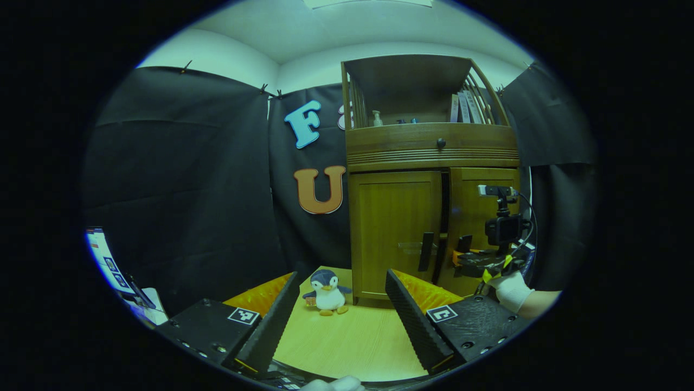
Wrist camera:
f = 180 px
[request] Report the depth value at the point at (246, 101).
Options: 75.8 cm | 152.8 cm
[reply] 75.8 cm
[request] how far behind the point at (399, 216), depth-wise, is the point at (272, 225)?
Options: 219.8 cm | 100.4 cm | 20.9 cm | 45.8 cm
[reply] 45.8 cm
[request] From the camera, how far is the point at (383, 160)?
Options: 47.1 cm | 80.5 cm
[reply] 47.1 cm
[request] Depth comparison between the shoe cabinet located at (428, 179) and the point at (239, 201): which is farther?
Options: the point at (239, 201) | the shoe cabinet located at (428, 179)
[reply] the point at (239, 201)
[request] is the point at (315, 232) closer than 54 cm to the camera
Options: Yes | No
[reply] No
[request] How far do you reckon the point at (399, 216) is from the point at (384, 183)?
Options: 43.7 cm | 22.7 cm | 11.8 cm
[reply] 11.8 cm
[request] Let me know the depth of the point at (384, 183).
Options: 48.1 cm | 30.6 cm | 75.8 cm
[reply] 48.1 cm
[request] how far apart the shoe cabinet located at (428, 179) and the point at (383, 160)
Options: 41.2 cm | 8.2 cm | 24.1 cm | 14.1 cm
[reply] 14.1 cm
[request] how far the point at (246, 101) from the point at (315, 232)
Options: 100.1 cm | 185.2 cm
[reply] 100.1 cm
